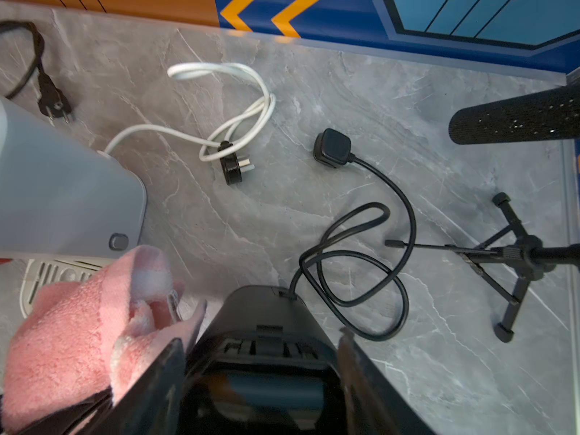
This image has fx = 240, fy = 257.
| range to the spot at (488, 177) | 39 centimetres |
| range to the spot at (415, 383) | 33 centimetres |
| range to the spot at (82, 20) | 36 centimetres |
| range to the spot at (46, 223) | 18 centimetres |
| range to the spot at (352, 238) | 35 centimetres |
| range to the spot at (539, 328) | 36 centimetres |
